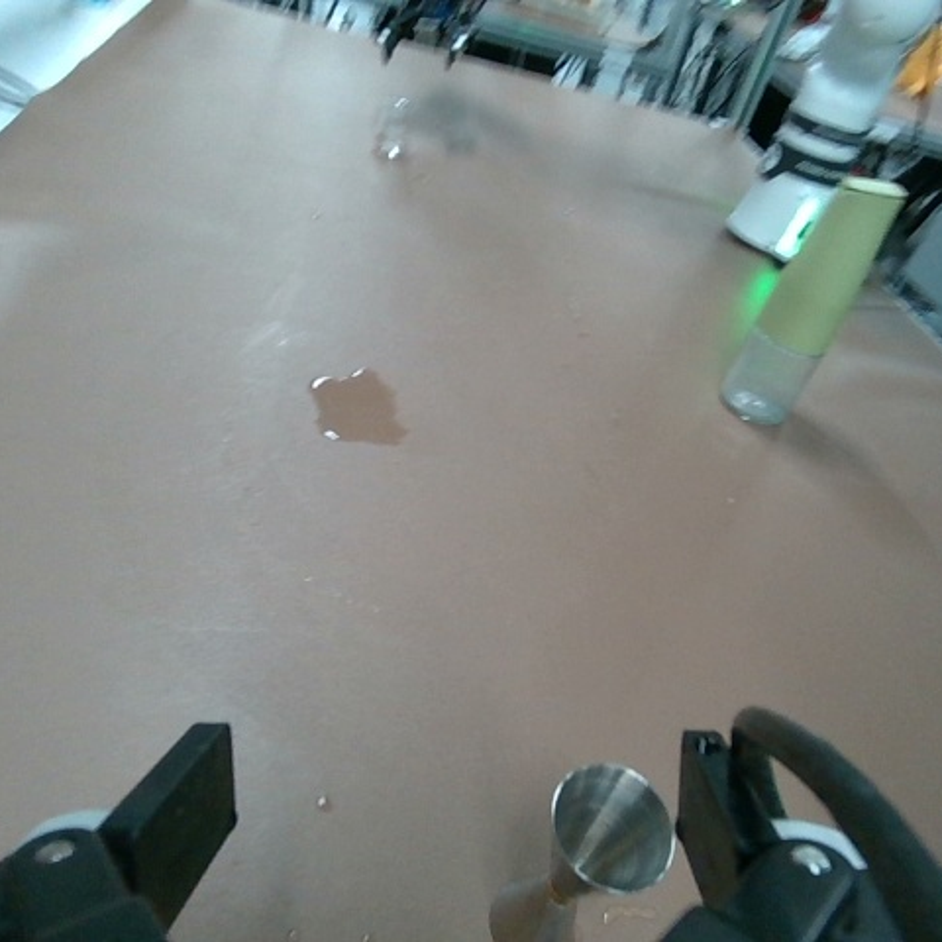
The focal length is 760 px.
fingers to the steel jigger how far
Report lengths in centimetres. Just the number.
16.6
